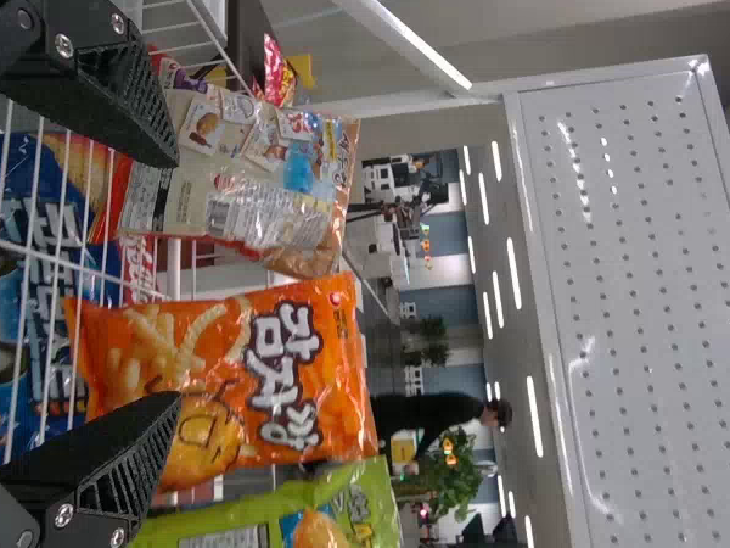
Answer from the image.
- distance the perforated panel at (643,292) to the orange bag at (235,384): 342 mm
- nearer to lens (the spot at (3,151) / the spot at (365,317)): the spot at (3,151)
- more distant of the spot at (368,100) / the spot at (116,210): the spot at (368,100)
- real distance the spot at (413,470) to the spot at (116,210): 7529 mm
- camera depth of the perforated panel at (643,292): 404 mm
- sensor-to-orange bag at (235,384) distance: 353 mm
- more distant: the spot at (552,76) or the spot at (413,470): the spot at (413,470)
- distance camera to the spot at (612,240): 418 mm
